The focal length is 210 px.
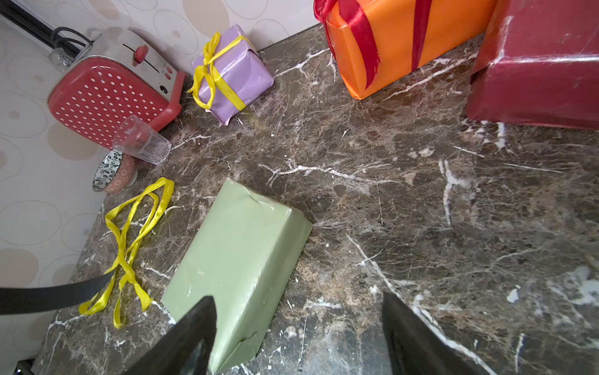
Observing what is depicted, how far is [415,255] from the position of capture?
21.9 centimetres

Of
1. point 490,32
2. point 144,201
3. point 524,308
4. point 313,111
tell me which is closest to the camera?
point 524,308

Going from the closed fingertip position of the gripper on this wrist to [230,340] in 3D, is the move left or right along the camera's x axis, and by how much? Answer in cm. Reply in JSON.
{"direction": "left", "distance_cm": 6.8}

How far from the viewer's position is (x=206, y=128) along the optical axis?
49.4cm

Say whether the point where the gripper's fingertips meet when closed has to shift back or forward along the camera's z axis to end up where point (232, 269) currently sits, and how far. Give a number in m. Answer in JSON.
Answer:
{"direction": "forward", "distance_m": 0.141}

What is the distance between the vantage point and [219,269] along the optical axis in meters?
0.245

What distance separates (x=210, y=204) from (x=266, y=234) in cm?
20.4

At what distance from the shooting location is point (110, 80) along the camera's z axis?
45.7 cm

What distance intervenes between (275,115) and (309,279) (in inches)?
10.89

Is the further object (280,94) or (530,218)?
(280,94)

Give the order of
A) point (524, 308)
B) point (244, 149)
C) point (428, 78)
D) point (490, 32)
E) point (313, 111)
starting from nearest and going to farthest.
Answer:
point (524, 308), point (490, 32), point (428, 78), point (313, 111), point (244, 149)

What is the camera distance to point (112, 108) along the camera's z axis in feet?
1.644

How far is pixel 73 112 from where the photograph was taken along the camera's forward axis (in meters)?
0.495

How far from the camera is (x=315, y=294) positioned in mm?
250

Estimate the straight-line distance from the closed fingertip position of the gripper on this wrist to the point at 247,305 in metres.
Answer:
0.146

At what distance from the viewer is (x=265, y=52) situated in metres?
0.493

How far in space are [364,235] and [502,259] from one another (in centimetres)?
12.2

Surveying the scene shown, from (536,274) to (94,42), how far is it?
0.806 meters

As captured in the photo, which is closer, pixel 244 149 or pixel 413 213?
pixel 413 213

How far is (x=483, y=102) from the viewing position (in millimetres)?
212

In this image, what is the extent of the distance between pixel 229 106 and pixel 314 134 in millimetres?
205

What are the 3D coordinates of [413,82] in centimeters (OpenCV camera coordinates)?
(16.1, -13.4, 29.1)

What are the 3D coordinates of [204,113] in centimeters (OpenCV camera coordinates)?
(-23.2, -16.8, 52.0)

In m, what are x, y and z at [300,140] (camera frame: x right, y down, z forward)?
(0.004, -0.071, 0.347)

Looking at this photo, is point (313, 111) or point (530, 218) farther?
point (313, 111)

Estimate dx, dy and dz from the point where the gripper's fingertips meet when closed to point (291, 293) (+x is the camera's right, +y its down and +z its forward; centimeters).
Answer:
(-0.9, 7.5, 16.9)

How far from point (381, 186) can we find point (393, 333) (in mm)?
196
